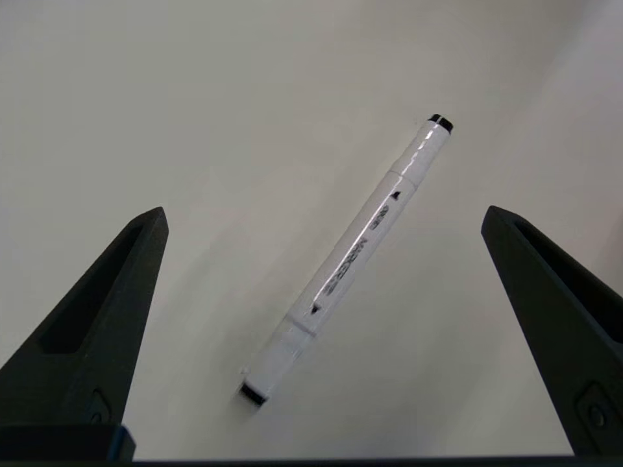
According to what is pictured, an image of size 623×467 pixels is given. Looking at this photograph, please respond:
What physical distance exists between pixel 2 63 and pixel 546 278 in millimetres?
257

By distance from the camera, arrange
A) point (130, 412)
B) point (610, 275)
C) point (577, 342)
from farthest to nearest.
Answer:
point (610, 275) > point (130, 412) > point (577, 342)

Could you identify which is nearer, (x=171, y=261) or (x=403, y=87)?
(x=171, y=261)

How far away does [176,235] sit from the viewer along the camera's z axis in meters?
0.20

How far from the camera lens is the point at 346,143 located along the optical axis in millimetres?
212

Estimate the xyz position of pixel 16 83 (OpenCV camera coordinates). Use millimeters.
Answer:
(-149, -76, 206)

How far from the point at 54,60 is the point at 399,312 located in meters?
0.21

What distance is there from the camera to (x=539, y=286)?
9.4 centimetres

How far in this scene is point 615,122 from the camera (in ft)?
0.73

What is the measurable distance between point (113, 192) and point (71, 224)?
2.5cm

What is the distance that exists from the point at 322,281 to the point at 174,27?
15.3cm

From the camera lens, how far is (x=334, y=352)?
0.19 metres

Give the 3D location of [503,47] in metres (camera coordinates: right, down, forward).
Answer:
(0.103, -0.099, 0.227)

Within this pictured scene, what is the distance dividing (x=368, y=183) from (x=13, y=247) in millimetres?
174

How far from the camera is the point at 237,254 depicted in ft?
0.65

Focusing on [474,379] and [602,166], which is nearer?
[474,379]

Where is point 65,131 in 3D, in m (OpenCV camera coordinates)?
(-0.122, -0.051, 0.204)

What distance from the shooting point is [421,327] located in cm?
19.9

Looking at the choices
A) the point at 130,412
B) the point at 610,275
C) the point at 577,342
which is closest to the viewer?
the point at 577,342

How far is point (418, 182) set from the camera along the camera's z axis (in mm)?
197

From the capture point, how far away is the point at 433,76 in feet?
0.73

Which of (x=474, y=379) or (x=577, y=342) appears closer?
(x=577, y=342)

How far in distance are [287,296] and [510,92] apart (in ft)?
0.52
